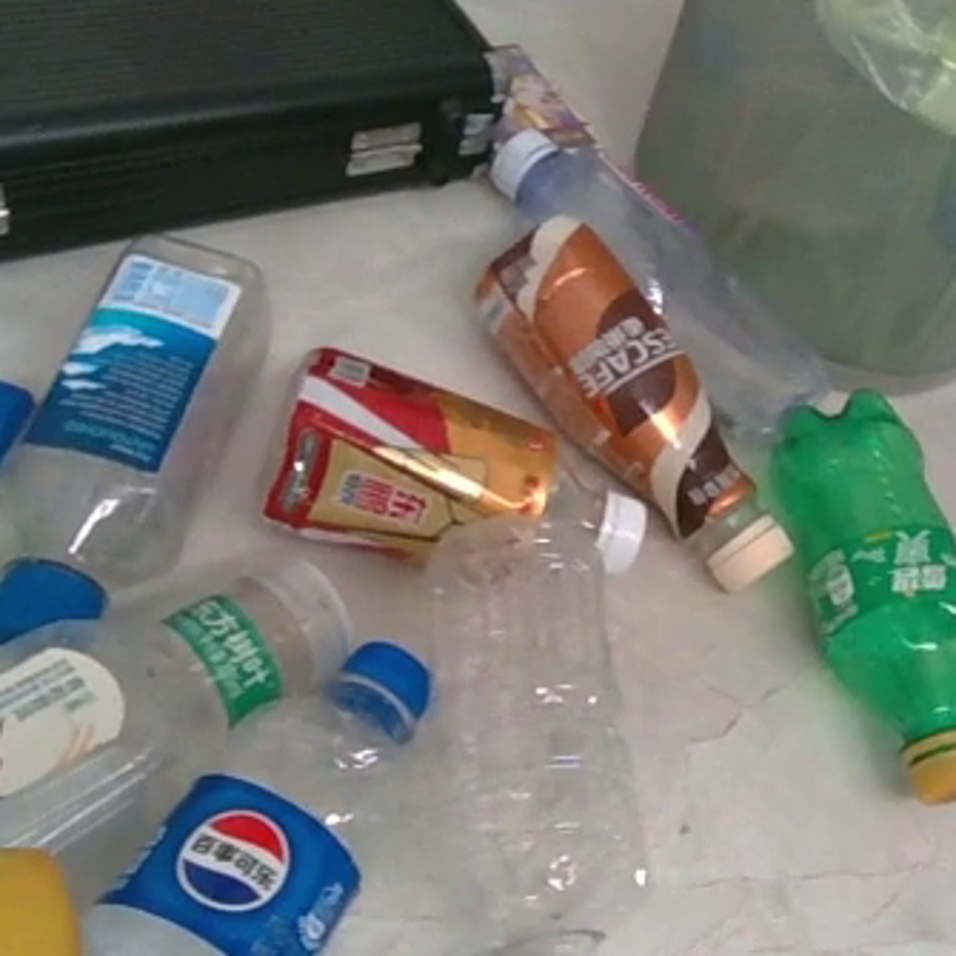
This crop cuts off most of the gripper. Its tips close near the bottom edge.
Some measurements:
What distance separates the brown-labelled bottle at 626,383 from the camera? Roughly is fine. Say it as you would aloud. forty-three centimetres
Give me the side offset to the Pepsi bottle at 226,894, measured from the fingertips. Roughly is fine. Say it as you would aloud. left ten centimetres
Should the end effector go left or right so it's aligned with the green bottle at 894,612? right
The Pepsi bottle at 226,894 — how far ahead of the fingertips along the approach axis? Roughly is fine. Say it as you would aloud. thirteen centimetres
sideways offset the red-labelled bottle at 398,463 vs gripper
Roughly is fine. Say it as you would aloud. left seven centimetres
